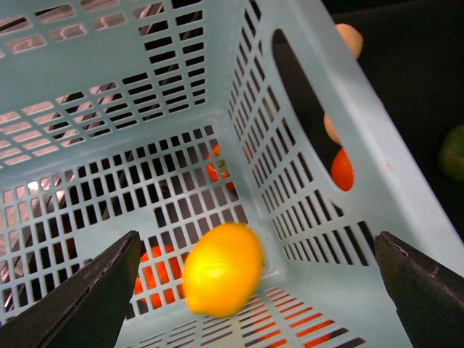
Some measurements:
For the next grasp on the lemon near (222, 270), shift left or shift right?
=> I'm going with left.
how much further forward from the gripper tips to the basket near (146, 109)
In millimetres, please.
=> Something like 225 mm.
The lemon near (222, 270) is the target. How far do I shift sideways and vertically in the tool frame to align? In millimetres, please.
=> To line the gripper up with the lemon near (222, 270) in its own frame, it should move 16 mm left and 113 mm down.
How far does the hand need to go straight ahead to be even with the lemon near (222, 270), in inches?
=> Around 3.5 in forward.
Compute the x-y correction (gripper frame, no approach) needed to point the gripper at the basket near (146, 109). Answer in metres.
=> It's 0.100 m left and 0.020 m down in the gripper's frame.
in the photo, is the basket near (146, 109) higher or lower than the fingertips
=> In the photo, the basket near (146, 109) appears higher than the fingertips.
